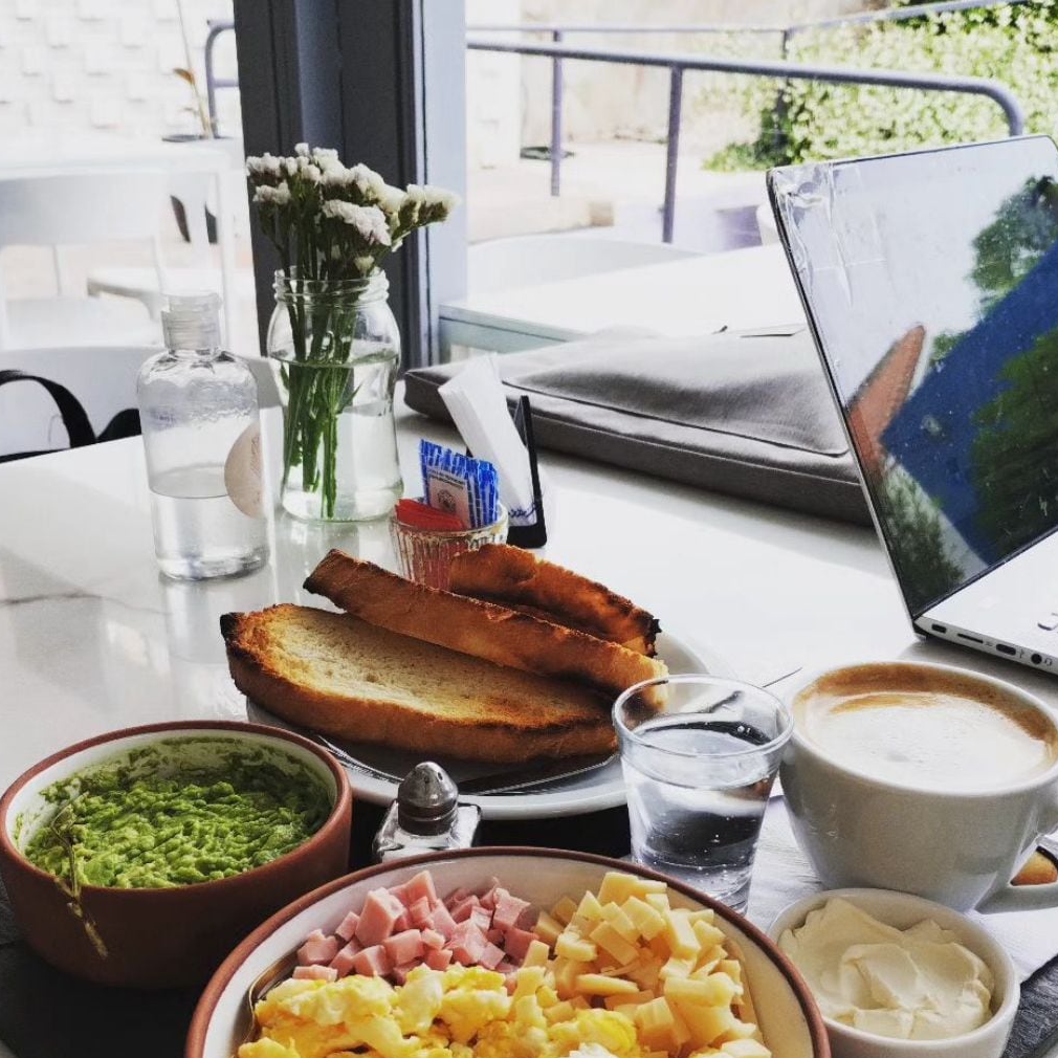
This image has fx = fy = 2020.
Depth check: which is nearer the camera, the toasted bread slice at (404, 689) or the white coffee cup? Answer in a sentence. The white coffee cup is closer to the camera.
Length of the toasted bread slice at (404, 689) (longest side)? Tell me briefly. Roughly 15 cm.
What is the longest measurement of the white plate? Tell me briefly. Roughly 17 cm at its longest.
